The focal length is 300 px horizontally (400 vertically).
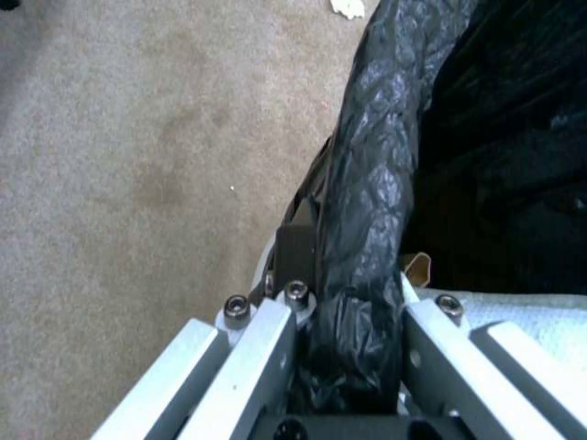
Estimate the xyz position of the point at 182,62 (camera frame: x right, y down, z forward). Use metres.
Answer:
(-0.191, -0.203, 0.517)

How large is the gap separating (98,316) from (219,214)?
189 mm

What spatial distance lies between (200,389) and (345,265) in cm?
4.4

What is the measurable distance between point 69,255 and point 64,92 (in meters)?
0.186

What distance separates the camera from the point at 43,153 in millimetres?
400

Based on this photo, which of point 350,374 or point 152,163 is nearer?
point 350,374

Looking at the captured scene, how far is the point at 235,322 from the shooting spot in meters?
0.089

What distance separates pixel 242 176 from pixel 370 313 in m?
0.441

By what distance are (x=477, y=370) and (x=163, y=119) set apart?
0.501 meters

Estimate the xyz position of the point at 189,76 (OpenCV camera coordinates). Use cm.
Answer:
(-17.8, -18.4, 51.5)

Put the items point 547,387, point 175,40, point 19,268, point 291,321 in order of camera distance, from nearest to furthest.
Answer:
point 547,387
point 291,321
point 19,268
point 175,40

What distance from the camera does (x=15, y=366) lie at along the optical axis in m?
0.333

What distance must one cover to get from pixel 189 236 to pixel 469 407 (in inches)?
16.72

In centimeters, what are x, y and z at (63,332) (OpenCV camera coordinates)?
(-27.6, 10.3, 35.7)

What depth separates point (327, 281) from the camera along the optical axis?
0.082m

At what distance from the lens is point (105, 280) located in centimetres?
38.7

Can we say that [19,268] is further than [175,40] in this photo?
No

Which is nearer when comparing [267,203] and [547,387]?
[547,387]

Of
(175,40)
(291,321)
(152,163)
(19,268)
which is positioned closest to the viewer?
(291,321)

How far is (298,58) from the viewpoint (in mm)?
621

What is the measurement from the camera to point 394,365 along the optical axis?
0.079 metres

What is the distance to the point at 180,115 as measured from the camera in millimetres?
488

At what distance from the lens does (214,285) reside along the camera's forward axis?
436mm
